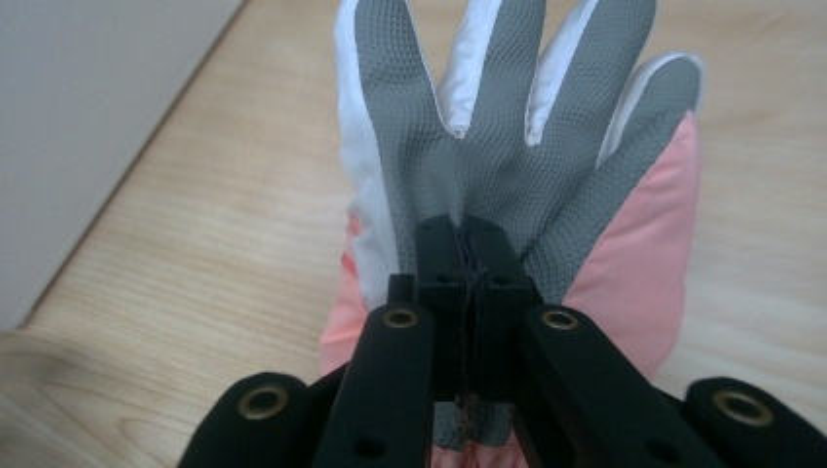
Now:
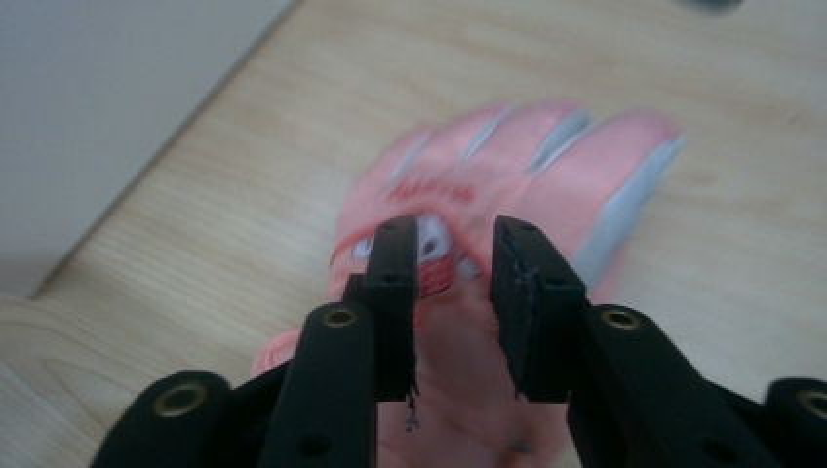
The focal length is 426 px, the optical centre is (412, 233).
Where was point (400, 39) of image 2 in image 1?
hidden
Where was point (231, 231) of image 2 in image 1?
[204, 233]
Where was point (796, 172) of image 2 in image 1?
[782, 80]
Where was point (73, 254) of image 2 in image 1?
[55, 280]
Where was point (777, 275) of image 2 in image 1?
[771, 191]
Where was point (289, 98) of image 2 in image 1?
[249, 95]
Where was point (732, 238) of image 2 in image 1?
[718, 160]
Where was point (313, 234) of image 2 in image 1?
[284, 224]
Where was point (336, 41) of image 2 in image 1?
[289, 32]
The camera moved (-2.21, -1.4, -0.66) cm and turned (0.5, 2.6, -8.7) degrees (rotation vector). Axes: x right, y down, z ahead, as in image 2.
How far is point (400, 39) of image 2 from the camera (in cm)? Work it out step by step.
In image 1: hidden, so can't triangulate
Depth ≈ 28.3 cm
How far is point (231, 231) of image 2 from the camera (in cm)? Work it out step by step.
In image 1: (204, 233)
Lens distortion: small
With the camera's turn undone = (204, 233) rotated by (-0.5, -2.6, 8.7) degrees = (182, 203)
Shift in x = 182 - 231 = -49 px
Pixels from centre = 182 - 412 = -230 px
Depth = (focal length * move right - pixels from centre * move ahead) / shift = (426 * (-2.21) - (-230) * (-0.66)) / (-49) = (-941.46 - 151.8) / (-49) = -1093.26 / (-49) = 22.3 cm
